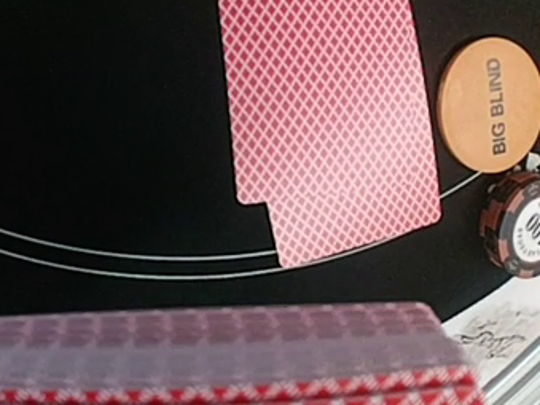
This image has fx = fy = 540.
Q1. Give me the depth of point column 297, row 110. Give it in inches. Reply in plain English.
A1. Point column 297, row 110 sits 6.6 inches from the camera.

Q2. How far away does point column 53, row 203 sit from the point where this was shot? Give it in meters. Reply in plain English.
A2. Point column 53, row 203 has a depth from the camera of 0.157 meters.

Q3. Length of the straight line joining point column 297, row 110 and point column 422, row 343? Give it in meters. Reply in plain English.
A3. Point column 297, row 110 and point column 422, row 343 are 0.123 meters apart.

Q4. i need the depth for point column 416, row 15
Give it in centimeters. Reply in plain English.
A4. Point column 416, row 15 has a depth from the camera of 17.0 centimeters.

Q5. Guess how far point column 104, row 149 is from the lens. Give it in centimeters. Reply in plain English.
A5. The z-distance from the camera to point column 104, row 149 is 15.7 centimeters.

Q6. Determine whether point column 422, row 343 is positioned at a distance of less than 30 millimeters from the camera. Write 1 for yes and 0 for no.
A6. 0

